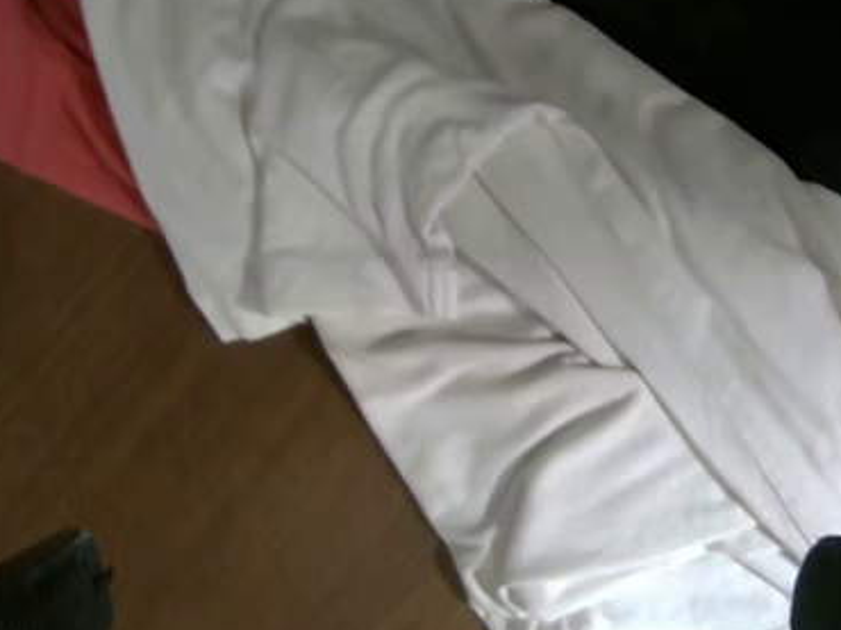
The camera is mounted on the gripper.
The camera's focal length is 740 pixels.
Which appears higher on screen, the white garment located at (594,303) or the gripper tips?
The white garment located at (594,303)
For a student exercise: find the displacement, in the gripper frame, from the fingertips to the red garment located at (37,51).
Left 16.1 cm, up 4.1 cm and forward 22.3 cm
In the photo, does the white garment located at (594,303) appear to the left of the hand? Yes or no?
No
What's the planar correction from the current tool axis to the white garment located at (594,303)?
Right 5.3 cm and down 4.5 cm
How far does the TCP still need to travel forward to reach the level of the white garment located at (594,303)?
17.9 cm
